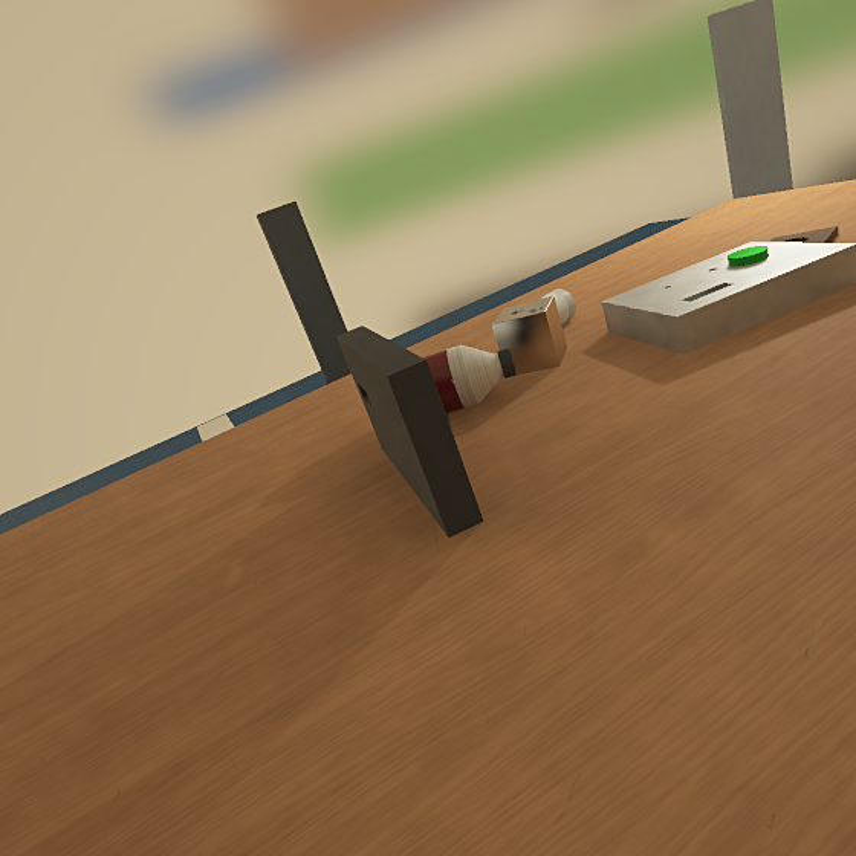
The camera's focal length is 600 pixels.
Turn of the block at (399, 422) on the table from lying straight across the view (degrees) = 72
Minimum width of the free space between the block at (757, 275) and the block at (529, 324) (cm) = 5
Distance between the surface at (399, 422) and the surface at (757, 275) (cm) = 42
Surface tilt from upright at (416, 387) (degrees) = 0
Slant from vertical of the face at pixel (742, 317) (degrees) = 0
